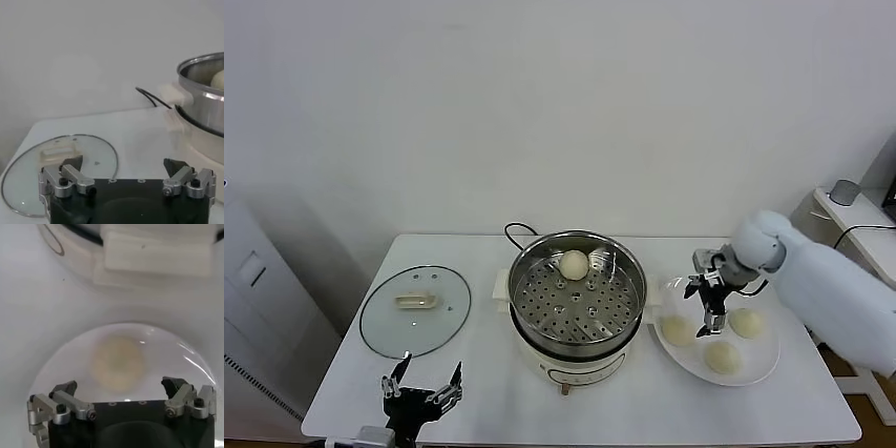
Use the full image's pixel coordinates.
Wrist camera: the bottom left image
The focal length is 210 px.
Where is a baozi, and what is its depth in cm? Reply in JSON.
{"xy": [119, 362], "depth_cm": 33.0}
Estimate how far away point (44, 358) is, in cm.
31.7
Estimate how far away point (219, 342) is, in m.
0.36
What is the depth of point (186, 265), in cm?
16.1
